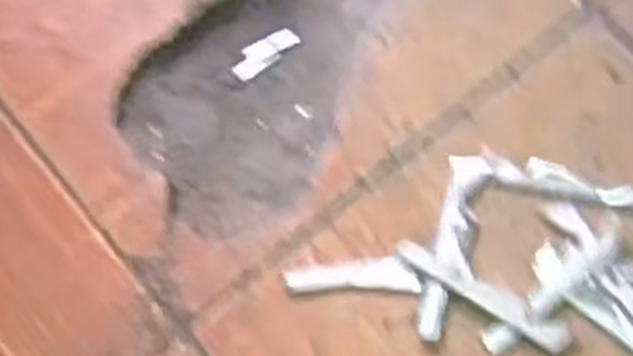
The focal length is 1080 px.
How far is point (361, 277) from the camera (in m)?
0.775
